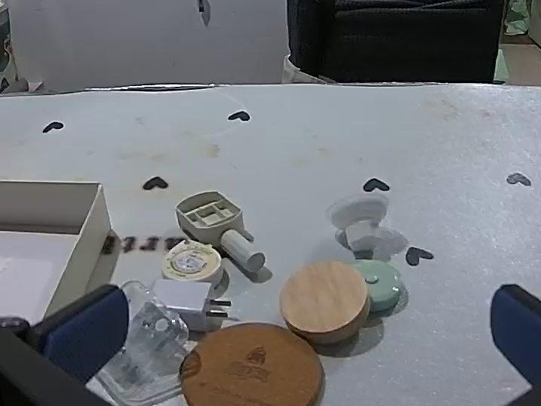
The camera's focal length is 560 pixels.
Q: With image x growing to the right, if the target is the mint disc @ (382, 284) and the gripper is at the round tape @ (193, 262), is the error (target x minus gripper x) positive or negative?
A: positive
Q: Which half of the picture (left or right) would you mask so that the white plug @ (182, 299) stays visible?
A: right
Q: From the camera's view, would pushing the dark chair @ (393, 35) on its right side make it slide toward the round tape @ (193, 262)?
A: yes
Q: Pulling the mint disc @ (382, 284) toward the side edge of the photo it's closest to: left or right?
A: right
